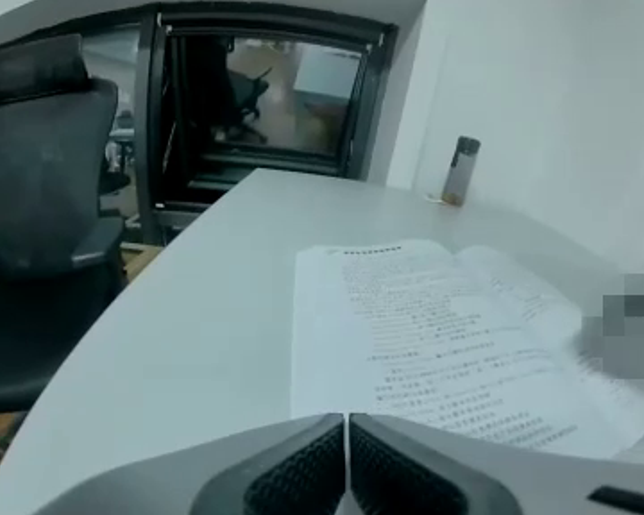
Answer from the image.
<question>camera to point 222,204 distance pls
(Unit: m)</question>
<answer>0.422 m</answer>
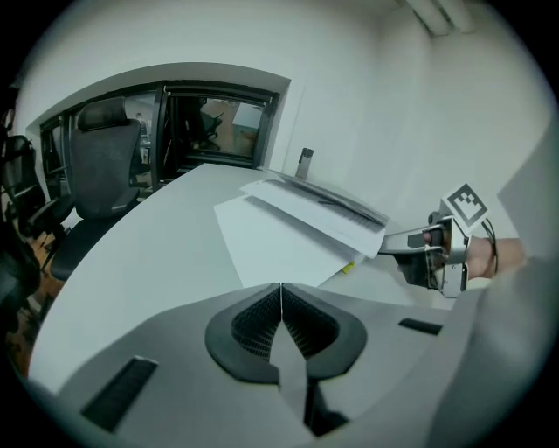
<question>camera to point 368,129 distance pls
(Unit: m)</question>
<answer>0.727 m</answer>
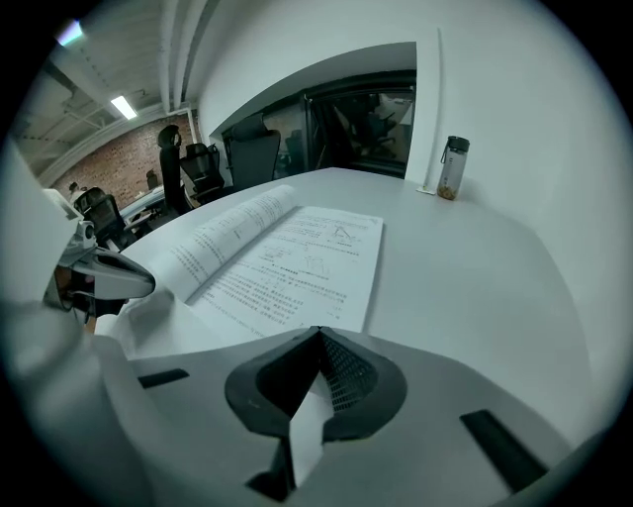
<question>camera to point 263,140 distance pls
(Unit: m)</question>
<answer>0.889 m</answer>
